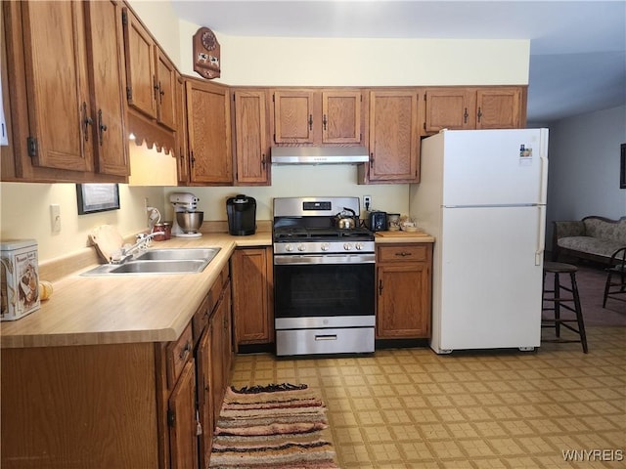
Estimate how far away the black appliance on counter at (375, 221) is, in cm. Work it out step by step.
Edge pixels: (365, 220), (388, 220)
True span ≈ 19.1 cm
Span in the image = 388 − 365 = 23 px
Focal length ≈ 400 px
Distance from the camera = focal length × true span / span in the image = 400 × 19.1 / 23 = 332.2 cm
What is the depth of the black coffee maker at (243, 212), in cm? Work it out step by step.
Edge pixels: (241, 194), (241, 235)
True span ≈ 33.5 cm
Span in the image = 235 − 194 = 41 px
Distance from the camera = focal length × true span / span in the image = 400 × 33.5 / 41 = 326.8 cm
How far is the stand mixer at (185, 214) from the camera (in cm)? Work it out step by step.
Edge pixels: (185, 192), (185, 237)
True span ≈ 36.1 cm
Span in the image = 237 − 192 = 45 px
Distance from the camera = focal length × true span / span in the image = 400 × 36.1 / 45 = 320.9 cm
